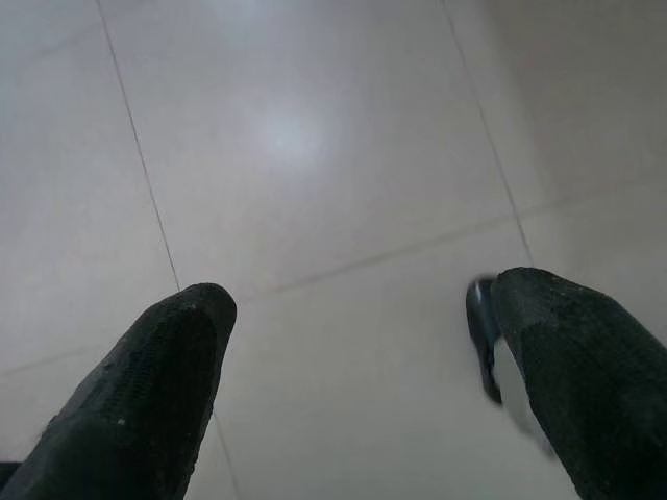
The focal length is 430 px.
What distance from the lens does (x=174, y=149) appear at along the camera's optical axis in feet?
2.382

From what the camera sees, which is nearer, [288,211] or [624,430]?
[624,430]

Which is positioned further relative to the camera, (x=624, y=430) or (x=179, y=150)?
(x=179, y=150)

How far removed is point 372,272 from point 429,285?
0.088 meters

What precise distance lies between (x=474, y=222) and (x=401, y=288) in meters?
0.144

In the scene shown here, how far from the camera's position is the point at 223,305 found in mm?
92

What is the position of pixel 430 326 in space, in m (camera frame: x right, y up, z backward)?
(0.137, -0.114, -0.636)

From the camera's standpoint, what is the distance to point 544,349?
0.250 ft

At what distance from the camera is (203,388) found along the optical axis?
3.08 inches

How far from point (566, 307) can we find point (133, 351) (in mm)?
74

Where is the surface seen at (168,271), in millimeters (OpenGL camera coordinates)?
(-289, -36, -722)

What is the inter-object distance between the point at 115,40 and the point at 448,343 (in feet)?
2.580

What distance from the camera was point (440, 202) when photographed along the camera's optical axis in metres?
0.637

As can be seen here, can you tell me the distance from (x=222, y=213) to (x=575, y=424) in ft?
2.230

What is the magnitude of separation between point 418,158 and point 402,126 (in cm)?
5.5

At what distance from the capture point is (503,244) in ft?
2.029

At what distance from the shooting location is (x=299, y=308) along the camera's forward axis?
676 millimetres

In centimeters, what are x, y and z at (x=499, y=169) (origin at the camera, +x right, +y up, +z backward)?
(23.5, 11.8, -62.3)

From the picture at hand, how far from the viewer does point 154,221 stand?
733mm

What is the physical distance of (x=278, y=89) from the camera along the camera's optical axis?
686 millimetres

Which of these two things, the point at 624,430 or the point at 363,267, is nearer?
the point at 624,430
